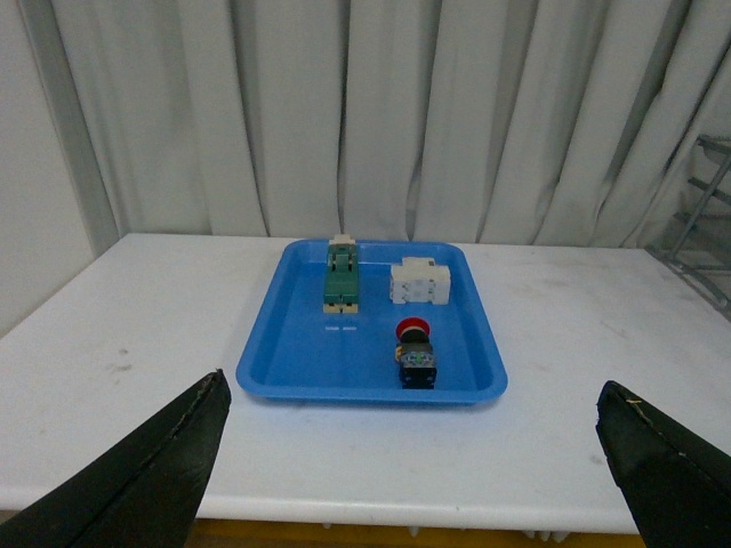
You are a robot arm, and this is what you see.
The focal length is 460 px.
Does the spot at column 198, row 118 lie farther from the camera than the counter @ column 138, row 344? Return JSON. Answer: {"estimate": true}
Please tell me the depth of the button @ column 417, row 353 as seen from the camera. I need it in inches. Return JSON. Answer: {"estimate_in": 18.2}
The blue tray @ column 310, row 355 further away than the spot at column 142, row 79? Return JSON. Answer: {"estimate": false}
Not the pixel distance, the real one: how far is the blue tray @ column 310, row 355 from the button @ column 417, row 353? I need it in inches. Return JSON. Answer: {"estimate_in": 4.9}
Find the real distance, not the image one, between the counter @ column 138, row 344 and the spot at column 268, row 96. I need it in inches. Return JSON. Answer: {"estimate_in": 14.6}
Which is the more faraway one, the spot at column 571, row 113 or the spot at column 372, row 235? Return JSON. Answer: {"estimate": "spot at column 372, row 235"}
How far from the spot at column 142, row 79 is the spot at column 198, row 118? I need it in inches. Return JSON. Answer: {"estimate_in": 3.5}
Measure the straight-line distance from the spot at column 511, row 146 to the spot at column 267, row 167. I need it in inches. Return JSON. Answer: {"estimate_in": 14.3}
